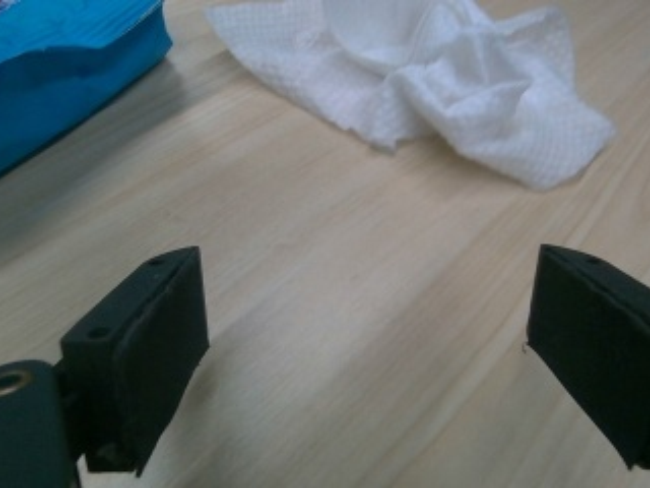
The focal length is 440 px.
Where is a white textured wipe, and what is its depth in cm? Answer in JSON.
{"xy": [407, 82], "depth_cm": 14.8}
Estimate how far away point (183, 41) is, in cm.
18.3
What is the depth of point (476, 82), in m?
0.144
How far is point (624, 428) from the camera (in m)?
0.070
